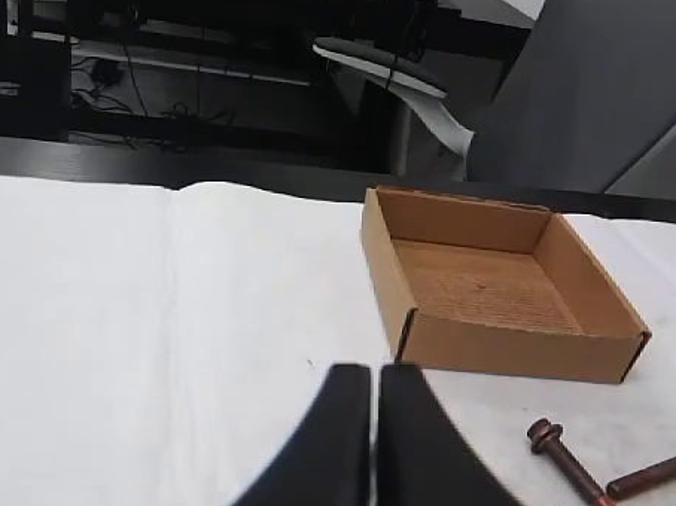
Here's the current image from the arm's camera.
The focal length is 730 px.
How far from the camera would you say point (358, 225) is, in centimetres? 55.4 centimetres
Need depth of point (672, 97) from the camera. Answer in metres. 0.853 metres
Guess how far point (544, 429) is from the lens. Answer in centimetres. 37.7 centimetres
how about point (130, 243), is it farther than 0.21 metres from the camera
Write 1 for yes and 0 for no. 1
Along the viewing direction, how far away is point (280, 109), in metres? 2.449 metres
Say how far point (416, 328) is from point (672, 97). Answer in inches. 24.1 inches
